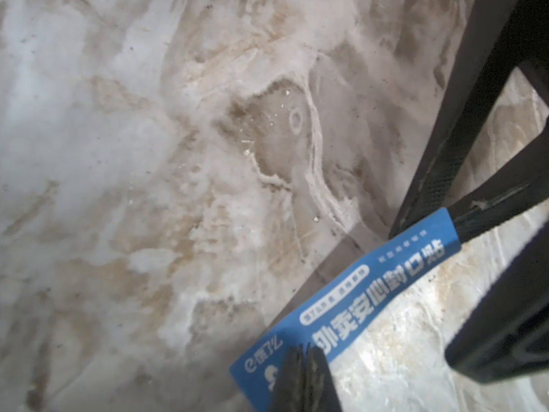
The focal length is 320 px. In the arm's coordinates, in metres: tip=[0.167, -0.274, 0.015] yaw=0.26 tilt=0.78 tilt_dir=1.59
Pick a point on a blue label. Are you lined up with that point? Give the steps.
Blue label: pixel (355, 309)
Where the gripper would land, going straight down: (302, 357)
Offset right in the image ≈ 0.014 m
Offset up in the image ≈ 0.014 m
Image right, in the arm's axes = (cos(yaw), sin(yaw)) = (cos(0.26), sin(0.26)) = (0.966, 0.257)
Image up, in the arm's axes = (-sin(yaw), cos(yaw)) = (-0.257, 0.966)
Move = offset right × image right + offset up × image up = 0.014 × (0.966, 0.257) + 0.014 × (-0.257, 0.966) = (0.010, 0.017) m
Target = tip + move = (0.167, -0.274) + (0.010, 0.017) = (0.177, -0.257) m
Distance to move = √(0.010² + 0.017²) = 0.01972 m
Lined up (within 0.02 m)? 0.01972 < 0.02, so yes
